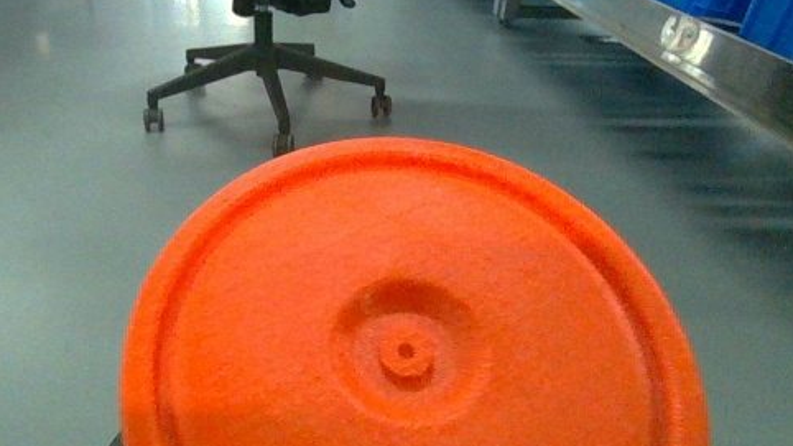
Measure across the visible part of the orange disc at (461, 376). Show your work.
Real size ≈ 5.5 cm
Edges: (122, 376), (696, 376)
Apparent size = 696 - 122 = 574 px
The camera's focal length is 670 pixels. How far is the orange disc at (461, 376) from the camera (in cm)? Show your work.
Distance from the camera = focal length · real size / apparent size = 670 · 5.5 / 574 = 6.4 cm
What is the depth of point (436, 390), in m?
0.064
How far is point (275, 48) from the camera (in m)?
1.753
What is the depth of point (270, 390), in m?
0.063
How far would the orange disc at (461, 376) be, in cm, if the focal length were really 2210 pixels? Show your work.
Distance from the camera = focal length · real size / apparent size = 2210 · 5.5 / 574 = 21.2 cm
